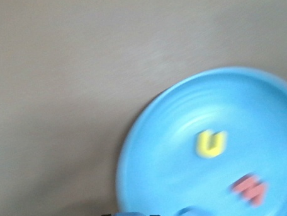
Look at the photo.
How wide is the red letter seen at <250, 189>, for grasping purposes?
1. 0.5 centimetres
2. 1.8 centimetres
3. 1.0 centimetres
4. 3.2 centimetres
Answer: 4
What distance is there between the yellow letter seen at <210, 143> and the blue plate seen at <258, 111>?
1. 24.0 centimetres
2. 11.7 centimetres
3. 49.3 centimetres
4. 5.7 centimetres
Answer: 4
